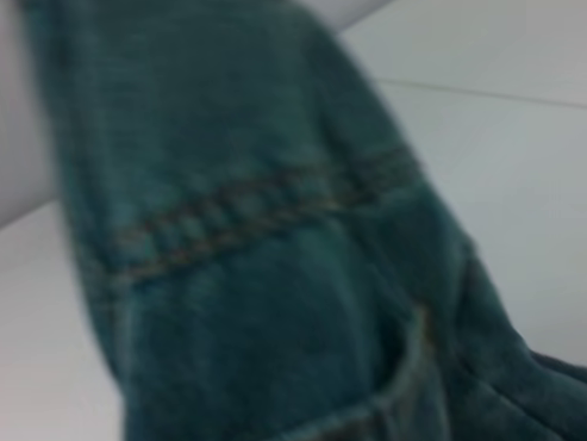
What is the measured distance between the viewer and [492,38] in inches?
22.96

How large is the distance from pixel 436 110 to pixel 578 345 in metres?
0.259

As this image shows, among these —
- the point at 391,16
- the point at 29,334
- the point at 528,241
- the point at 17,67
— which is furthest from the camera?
the point at 391,16

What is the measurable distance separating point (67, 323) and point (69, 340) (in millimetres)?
21

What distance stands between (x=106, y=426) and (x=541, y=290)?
203 millimetres

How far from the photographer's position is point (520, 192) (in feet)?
1.244

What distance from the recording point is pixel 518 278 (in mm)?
321

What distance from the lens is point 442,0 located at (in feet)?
2.335

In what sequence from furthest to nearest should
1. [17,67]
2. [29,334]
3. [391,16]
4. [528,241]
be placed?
[391,16]
[17,67]
[29,334]
[528,241]

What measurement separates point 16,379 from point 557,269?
0.926 ft

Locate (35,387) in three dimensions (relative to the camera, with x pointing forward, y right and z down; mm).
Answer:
(377, -134, 87)

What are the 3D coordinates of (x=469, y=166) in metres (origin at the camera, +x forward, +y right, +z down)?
(0.422, 0.103, -0.032)

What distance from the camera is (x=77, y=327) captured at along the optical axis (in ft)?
1.360

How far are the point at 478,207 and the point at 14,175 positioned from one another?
0.381m

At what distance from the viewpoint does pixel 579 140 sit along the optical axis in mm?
405

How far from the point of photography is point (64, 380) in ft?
1.223

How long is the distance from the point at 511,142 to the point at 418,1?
0.351m

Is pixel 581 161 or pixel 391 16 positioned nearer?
pixel 581 161

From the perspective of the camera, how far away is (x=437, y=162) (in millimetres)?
437

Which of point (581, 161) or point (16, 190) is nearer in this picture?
point (581, 161)

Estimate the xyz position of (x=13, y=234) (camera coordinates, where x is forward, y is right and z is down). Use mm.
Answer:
(568, -217, 11)

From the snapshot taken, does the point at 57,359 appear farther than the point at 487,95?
No

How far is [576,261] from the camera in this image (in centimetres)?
31.7
